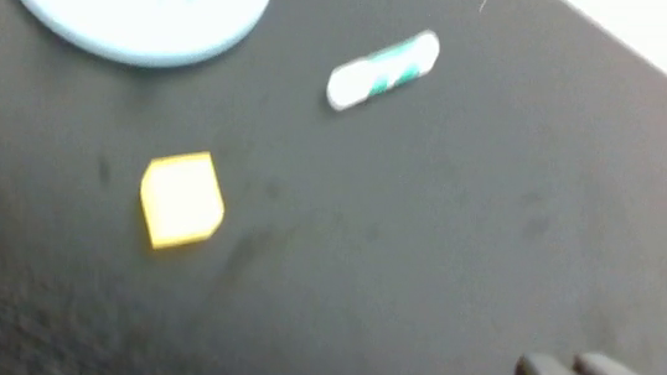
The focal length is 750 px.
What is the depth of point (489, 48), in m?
0.576
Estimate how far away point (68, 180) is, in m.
0.437
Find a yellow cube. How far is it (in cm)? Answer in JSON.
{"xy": [180, 191], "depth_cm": 41.9}
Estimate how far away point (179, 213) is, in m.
0.415
